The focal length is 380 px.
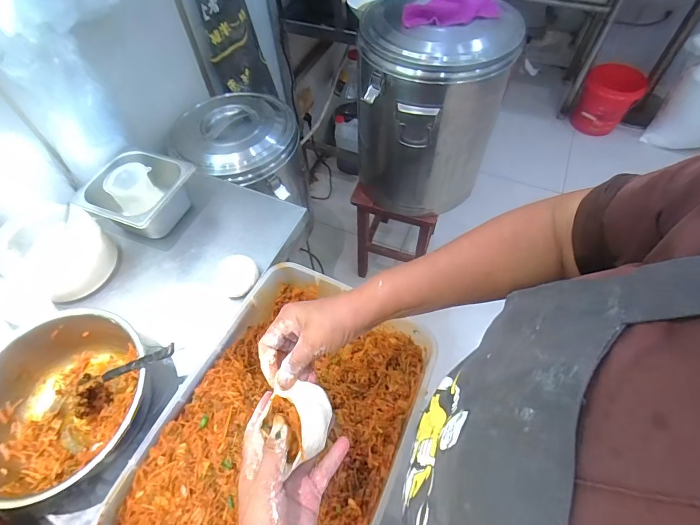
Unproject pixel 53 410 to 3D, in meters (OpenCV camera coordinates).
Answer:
(-0.432, 0.214, 0.548)

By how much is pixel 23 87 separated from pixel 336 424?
70.2 centimetres

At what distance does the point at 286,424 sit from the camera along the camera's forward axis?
0.327m

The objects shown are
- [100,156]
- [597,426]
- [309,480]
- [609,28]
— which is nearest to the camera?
[597,426]

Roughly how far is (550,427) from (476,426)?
5.8 cm

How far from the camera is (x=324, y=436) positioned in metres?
0.359

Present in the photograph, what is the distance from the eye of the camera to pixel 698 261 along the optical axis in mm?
178

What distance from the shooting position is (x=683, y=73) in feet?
5.472

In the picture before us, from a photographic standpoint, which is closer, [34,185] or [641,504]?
[641,504]

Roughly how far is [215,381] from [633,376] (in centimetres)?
48.7

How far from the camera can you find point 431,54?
2.334 feet

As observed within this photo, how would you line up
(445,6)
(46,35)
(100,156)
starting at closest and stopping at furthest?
(46,35) → (100,156) → (445,6)

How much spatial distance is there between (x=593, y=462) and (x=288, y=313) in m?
0.268

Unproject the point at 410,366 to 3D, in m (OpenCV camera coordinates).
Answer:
(0.087, 0.151, 0.558)

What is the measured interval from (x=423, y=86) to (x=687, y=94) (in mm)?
1613

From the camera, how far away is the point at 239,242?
2.309 ft

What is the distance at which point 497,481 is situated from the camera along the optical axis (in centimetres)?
20.5

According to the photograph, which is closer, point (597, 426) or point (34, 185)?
point (597, 426)

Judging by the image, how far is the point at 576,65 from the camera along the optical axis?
2.068 meters

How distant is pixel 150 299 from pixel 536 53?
215.4 centimetres

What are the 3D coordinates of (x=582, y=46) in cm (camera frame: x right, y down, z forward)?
(122.7, -114.2, 196.9)

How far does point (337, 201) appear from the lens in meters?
1.671

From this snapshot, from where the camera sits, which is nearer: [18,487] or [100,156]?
[18,487]
